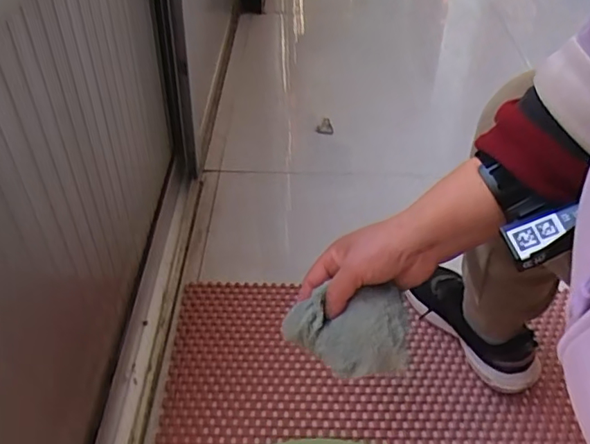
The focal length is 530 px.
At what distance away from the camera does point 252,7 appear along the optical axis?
1.876 meters

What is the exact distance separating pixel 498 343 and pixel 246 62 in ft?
3.005

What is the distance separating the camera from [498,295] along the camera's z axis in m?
0.612

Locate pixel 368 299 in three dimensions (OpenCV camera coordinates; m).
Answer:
(0.062, 0.065, 0.451)

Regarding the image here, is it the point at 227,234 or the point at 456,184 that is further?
the point at 227,234

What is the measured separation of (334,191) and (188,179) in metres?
0.284

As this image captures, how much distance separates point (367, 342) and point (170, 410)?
402mm

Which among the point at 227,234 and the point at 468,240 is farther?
the point at 227,234

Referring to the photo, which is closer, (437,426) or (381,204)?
(437,426)

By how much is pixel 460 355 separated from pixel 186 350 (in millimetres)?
411

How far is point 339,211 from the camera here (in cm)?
103.9

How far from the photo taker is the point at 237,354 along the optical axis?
0.797 meters

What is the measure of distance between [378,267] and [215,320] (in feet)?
1.508

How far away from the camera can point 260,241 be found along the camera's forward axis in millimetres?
998

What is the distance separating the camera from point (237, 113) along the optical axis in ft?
4.018

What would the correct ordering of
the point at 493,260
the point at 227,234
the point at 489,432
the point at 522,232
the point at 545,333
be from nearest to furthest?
the point at 522,232 → the point at 493,260 → the point at 489,432 → the point at 545,333 → the point at 227,234

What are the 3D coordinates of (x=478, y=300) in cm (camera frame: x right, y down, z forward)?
(21.5, 9.2, 62.7)

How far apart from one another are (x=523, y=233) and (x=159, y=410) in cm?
55.0

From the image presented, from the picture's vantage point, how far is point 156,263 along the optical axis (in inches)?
34.92

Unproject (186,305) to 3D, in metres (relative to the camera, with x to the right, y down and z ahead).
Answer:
(-0.173, 0.133, 0.851)

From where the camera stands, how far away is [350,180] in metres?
1.040

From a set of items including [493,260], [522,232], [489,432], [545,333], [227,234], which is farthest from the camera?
[227,234]

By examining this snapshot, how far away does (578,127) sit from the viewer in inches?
14.86
